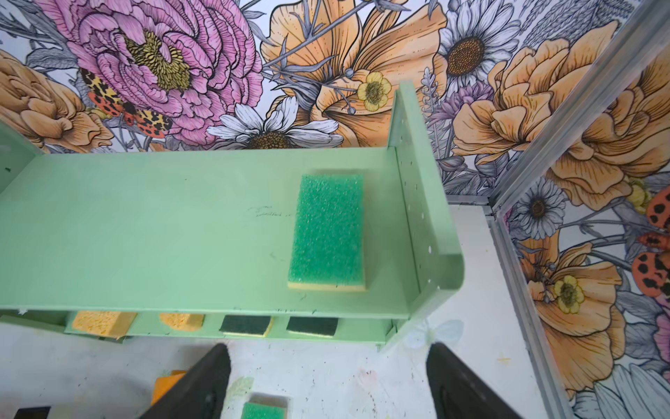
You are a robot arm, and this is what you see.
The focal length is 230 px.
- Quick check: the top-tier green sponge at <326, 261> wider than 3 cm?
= Yes.
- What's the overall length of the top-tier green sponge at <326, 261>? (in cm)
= 11.4
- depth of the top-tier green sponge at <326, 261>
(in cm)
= 20.4
